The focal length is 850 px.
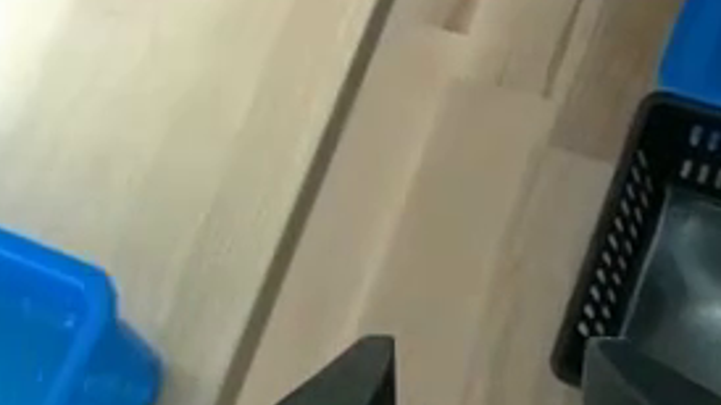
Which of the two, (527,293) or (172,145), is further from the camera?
(527,293)

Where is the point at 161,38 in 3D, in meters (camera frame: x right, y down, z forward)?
(-0.057, -0.047, 0.254)

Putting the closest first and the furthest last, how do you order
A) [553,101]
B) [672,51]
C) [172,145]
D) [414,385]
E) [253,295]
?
[253,295] < [172,145] < [672,51] < [414,385] < [553,101]

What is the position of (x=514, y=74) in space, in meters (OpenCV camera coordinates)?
(0.071, -0.058, 0.386)

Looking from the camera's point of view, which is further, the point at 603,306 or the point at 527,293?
the point at 527,293

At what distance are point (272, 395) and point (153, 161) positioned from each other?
15.6cm

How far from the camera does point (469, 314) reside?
13.91 inches

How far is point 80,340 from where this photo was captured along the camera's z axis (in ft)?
0.55

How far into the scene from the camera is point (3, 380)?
0.23 m

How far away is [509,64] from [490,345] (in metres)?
0.13

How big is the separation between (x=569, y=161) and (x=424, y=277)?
8.0 centimetres

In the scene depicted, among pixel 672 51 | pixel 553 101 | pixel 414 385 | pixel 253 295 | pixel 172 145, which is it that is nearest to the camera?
pixel 253 295

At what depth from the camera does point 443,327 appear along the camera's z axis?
0.35 meters

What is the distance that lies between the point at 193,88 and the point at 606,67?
0.677 ft

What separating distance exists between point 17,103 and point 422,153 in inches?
7.07

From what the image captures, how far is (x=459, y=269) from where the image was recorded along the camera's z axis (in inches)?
14.22

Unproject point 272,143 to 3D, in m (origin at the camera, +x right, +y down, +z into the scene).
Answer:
(-0.023, -0.016, 0.233)

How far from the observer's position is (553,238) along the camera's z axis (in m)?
0.35

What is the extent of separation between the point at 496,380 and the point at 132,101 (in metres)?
0.18

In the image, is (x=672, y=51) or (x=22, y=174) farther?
(x=672, y=51)

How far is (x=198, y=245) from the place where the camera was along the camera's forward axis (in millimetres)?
228

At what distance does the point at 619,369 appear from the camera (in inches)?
3.58

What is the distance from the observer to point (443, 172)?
37.8cm
